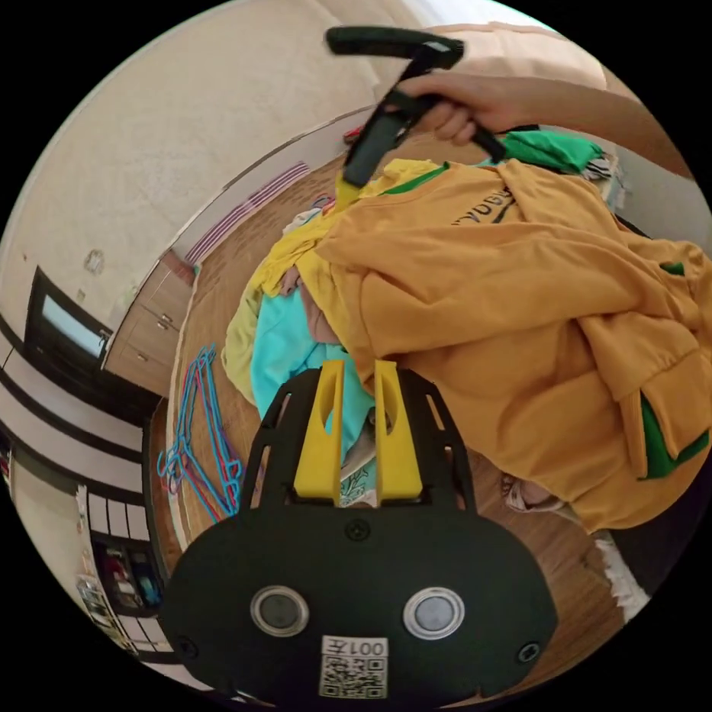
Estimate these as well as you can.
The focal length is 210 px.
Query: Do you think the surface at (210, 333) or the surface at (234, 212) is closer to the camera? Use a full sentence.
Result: Of the surface at (234, 212) and the surface at (210, 333), the one nearer the lens is the surface at (210, 333).
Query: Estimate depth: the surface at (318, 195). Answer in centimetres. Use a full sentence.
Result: In this image, the depth of the surface at (318, 195) is roughly 82.4 centimeters.
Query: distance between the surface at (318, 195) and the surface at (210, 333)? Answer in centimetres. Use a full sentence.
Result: As the crow flies, the surface at (318, 195) to the surface at (210, 333) is 75.9 centimeters.
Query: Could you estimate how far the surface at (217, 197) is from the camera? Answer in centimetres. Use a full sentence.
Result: In this image, the depth of the surface at (217, 197) is roughly 120.3 centimeters.
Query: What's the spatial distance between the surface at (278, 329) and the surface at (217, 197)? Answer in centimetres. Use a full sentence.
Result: Going straight from the surface at (278, 329) to the surface at (217, 197) covers 176.4 centimeters.
